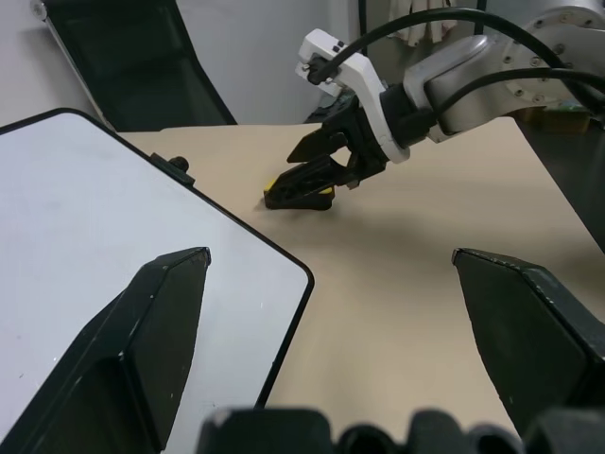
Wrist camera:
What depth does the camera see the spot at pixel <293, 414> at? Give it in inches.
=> 1.9 inches
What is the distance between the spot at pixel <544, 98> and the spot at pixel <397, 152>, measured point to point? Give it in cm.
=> 10.5 centimetres
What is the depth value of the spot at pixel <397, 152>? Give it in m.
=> 0.296 metres
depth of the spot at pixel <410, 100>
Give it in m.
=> 0.279 metres
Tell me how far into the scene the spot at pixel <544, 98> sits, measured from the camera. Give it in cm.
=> 25.1 centimetres
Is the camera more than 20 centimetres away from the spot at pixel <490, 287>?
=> nope
